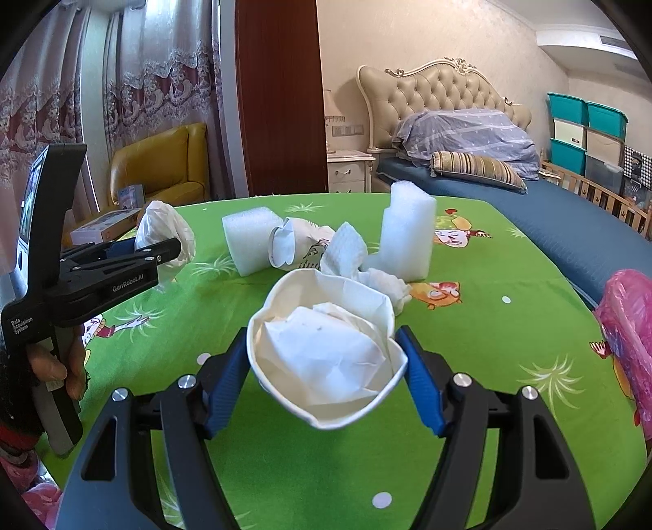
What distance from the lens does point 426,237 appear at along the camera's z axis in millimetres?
216

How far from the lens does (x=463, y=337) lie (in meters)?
0.173

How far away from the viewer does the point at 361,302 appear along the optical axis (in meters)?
0.121

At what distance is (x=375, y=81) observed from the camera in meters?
1.490

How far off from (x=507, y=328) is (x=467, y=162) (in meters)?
1.246

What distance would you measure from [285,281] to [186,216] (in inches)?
18.61

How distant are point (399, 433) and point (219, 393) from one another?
10.6 cm

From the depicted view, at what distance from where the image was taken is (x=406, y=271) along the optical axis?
0.760ft

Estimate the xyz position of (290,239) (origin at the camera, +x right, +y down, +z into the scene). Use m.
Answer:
(-0.032, -0.026, 0.227)

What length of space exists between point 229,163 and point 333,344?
1.725 m

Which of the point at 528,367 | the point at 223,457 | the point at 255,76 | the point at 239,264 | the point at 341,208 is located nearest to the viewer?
the point at 223,457

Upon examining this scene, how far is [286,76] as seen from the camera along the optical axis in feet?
2.004

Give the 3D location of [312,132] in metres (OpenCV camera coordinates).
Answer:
(-0.042, -0.440, 0.727)

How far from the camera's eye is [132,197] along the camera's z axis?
1.151 meters

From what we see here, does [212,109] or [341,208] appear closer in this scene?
[341,208]

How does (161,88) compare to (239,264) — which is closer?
(239,264)

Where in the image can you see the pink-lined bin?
[627,325]

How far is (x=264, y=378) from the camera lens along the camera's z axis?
87mm
